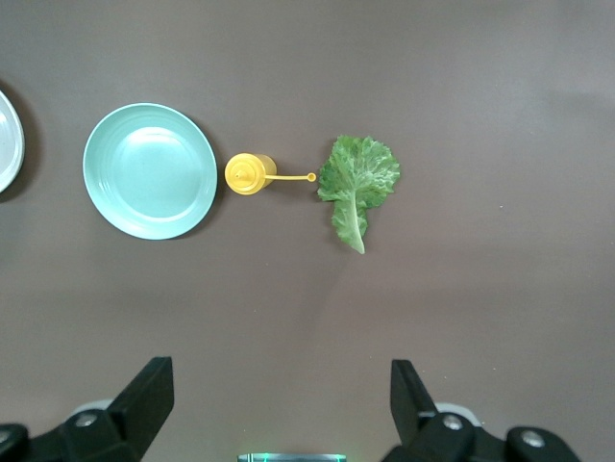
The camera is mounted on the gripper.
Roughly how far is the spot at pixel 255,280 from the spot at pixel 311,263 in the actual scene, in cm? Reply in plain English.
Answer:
The distance of the spot at pixel 255,280 from the spot at pixel 311,263 is about 9.6 centimeters.
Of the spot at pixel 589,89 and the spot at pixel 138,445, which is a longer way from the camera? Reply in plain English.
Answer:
As for the spot at pixel 589,89 and the spot at pixel 138,445, the farther away is the spot at pixel 589,89.
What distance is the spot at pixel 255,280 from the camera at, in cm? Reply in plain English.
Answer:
The camera sees the spot at pixel 255,280 at a depth of 60.5 centimeters.
